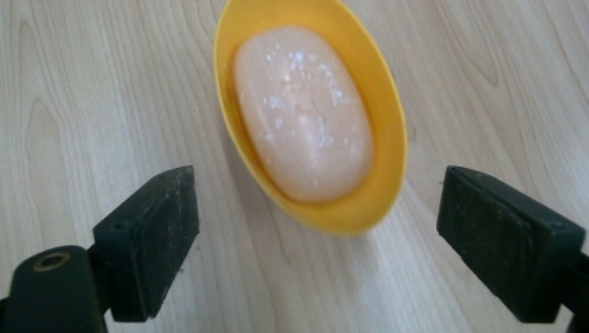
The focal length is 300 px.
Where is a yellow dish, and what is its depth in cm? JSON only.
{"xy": [342, 217], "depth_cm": 13.6}
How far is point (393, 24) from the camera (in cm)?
20.0
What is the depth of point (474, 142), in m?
0.183
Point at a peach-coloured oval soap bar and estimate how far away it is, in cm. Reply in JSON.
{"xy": [306, 121], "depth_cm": 13.5}
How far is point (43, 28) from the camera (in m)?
0.207
